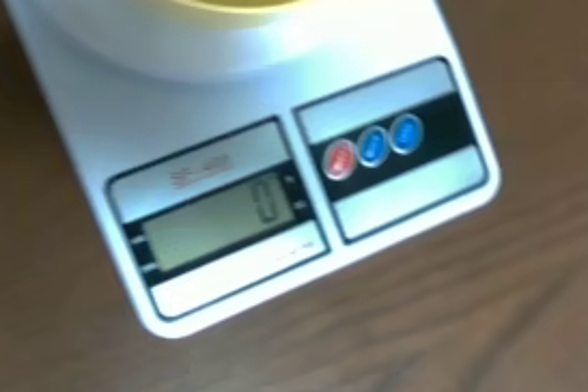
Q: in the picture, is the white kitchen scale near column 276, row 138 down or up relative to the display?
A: up
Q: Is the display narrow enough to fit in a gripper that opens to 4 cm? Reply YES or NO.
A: YES
